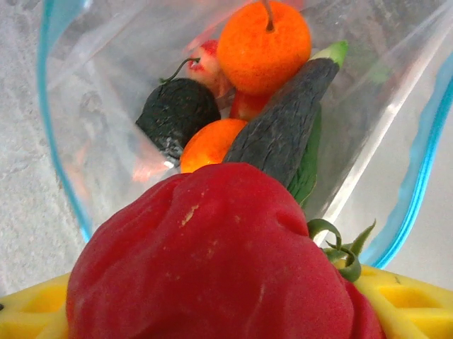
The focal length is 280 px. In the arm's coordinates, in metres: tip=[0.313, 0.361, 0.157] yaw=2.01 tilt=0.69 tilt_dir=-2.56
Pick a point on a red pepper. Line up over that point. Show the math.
Red pepper: pixel (211, 257)
Where the gripper would land: (230, 274)
Offset right in the picture ≈ 0.000 m
Offset up in the picture ≈ 0.008 m
Picture right, in the arm's axes = (cos(yaw), sin(yaw)) = (cos(2.01), sin(2.01)) = (-0.425, 0.905)
Picture up, in the arm's axes = (-sin(yaw), cos(yaw)) = (-0.905, -0.425)
Move = offset right * picture right + offset up * picture up = 0.000 * (-0.425, 0.905) + 0.008 * (-0.905, -0.425) = (-0.007, -0.003) m
Target = tip + move = (0.313, 0.361) + (-0.007, -0.003) = (0.306, 0.358) m
Length of the move = sqrt((-0.007)^2 + (-0.003)^2) = 0.008 m
Lined up before the move (within 0.02 m)? 0.008 < 0.02, so yes
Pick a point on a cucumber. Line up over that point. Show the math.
Cucumber: pixel (271, 144)
Where the gripper would land: (230, 274)
Offset right in the picture ≈ 0.017 m
Offset up in the picture ≈ 0.058 m
Picture right, in the arm's axes = (cos(yaw), sin(yaw)) = (cos(2.01), sin(2.01)) = (-0.425, 0.905)
Picture up, in the arm's axes = (-sin(yaw), cos(yaw)) = (-0.905, -0.425)
Move = offset right * picture right + offset up * picture up = 0.017 * (-0.425, 0.905) + 0.058 * (-0.905, -0.425) = (-0.060, -0.009) m
Target = tip + move = (0.313, 0.361) + (-0.060, -0.009) = (0.253, 0.352) m
Length of the move = sqrt((-0.060)^2 + (-0.009)^2) = 0.061 m
Lined up before the move (within 0.02 m)? 0.061 >= 0.02, so no
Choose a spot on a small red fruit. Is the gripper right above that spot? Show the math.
Small red fruit: pixel (207, 70)
Where the gripper would land: (230, 274)
Offset right in the picture ≈ -0.027 m
Offset up in the picture ≈ 0.142 m
Picture right, in the arm's axes = (cos(yaw), sin(yaw)) = (cos(2.01), sin(2.01)) = (-0.425, 0.905)
Picture up, in the arm's axes = (-sin(yaw), cos(yaw)) = (-0.905, -0.425)
Move = offset right * picture right + offset up * picture up = -0.027 * (-0.425, 0.905) + 0.142 * (-0.905, -0.425) = (-0.117, -0.085) m
Target = tip + move = (0.313, 0.361) + (-0.117, -0.085) = (0.196, 0.276) m
Length of the move = sqrt((-0.117)^2 + (-0.085)^2) = 0.145 m
Lined up (within 0.02 m)? 0.145 >= 0.02, so no
